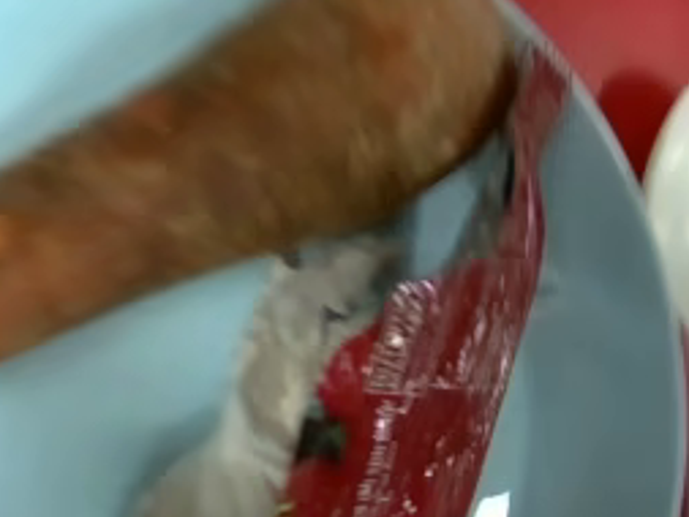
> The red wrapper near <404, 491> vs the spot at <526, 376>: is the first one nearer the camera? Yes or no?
yes
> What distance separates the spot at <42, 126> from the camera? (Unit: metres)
roughly 0.132 metres
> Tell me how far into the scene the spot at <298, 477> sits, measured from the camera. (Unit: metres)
roughly 0.108 metres
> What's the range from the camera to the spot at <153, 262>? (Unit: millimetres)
roughly 111 millimetres
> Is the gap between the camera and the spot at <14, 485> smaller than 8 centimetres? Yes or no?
no
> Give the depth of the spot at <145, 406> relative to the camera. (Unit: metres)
roughly 0.143 metres
